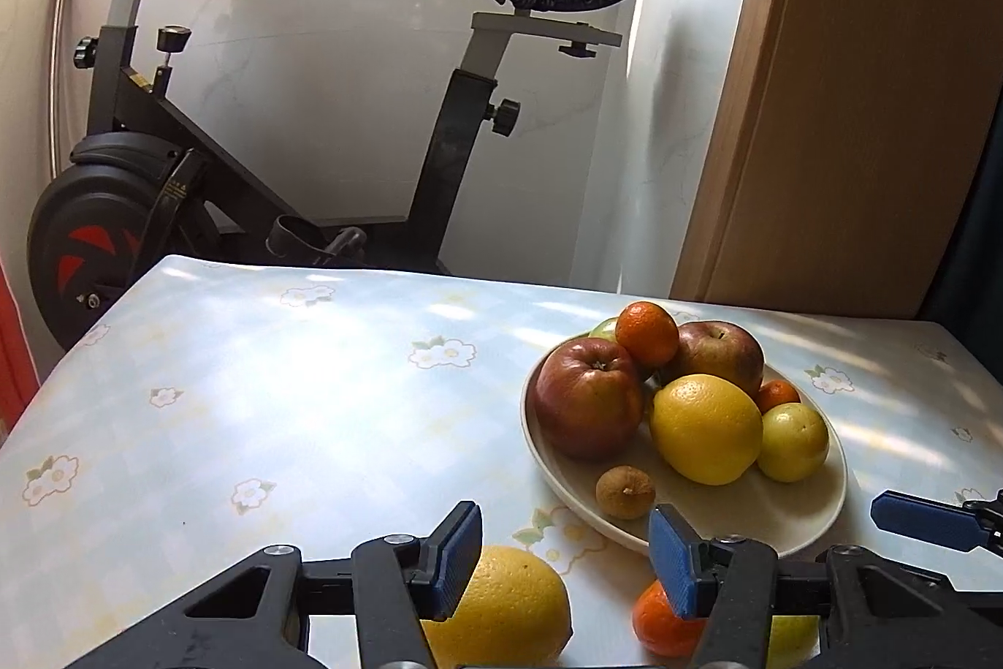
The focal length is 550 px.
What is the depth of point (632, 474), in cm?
25.8
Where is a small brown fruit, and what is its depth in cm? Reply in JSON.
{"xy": [625, 491], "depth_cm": 25.4}
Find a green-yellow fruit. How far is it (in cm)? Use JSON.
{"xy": [792, 640], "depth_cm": 19.0}
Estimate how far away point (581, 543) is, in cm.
26.1
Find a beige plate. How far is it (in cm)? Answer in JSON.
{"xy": [763, 512], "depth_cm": 28.7}
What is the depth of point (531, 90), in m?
0.92
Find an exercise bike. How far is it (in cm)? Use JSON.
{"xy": [207, 146], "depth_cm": 62.2}
